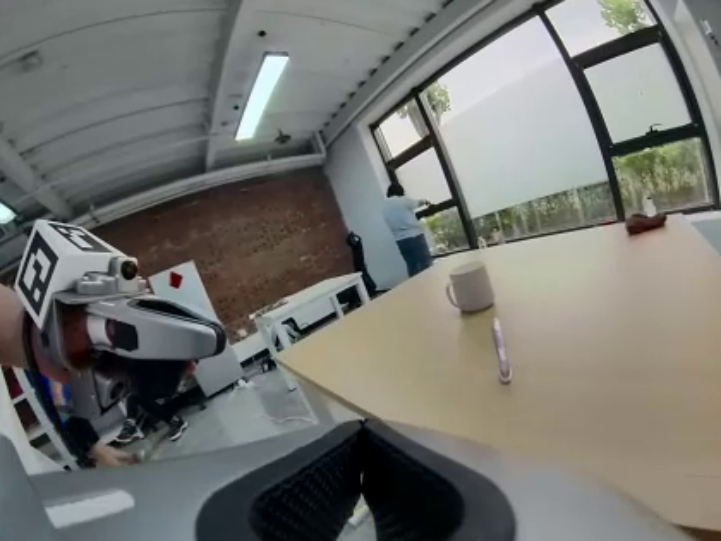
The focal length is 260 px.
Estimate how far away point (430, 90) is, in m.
2.52
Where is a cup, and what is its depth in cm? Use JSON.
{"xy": [467, 285], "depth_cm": 50.8}
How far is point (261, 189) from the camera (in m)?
3.53
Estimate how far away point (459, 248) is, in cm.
318.4
